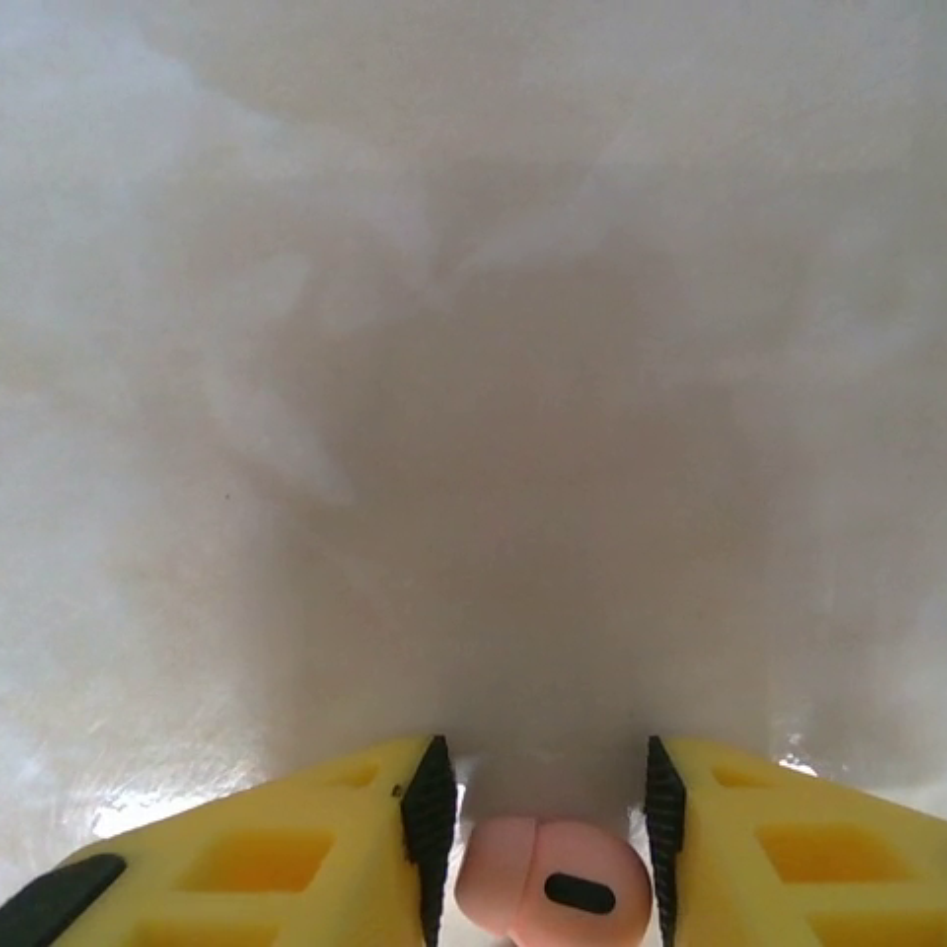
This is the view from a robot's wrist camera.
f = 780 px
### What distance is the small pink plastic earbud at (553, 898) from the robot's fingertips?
About 1.3 cm from the small pink plastic earbud at (553, 898).

